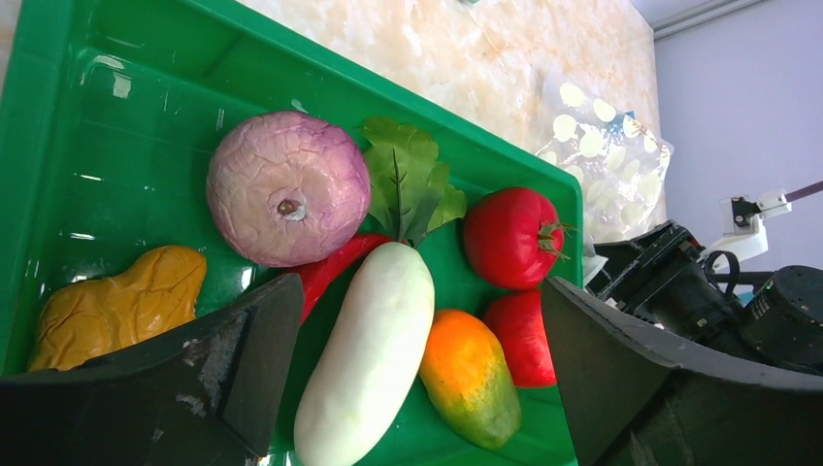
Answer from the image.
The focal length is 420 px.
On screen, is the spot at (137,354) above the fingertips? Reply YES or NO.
NO
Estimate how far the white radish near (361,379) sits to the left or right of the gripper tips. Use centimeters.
left by 2.8 cm
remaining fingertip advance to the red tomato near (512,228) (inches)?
roughly 4.4 in
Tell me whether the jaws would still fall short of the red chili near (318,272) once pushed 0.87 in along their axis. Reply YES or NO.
YES
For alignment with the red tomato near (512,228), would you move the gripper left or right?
right
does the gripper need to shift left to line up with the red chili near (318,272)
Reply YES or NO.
YES
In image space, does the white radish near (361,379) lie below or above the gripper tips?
below
